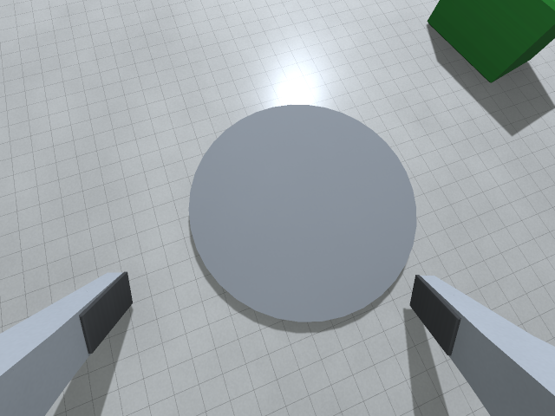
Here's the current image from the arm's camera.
Does the block at <495, 31> lie beyond 20 cm of the camera? Answer: No
Which has the larger depth value, the spot at pixel <525, 164> or the spot at pixel <236, 11>? Answer: The spot at pixel <236, 11>
please estimate depth for the coaster at <303, 213>
In cm, please. Answer: Approximately 10.6 cm
For this image, determine the depth of the spot at pixel <140, 99>. In cm, please. Answer: Approximately 12.4 cm
Straight-line distance, the coaster at <303, 213> to the spot at pixel <236, 11>, in cm? Answer: Approximately 12.1 cm
Give the depth of the spot at pixel <128, 69> relative to the camera. In cm, please. Answer: Approximately 12.9 cm
What's the z-distance of the spot at pixel <236, 99> from the camera, in cm? Answer: Approximately 12.6 cm
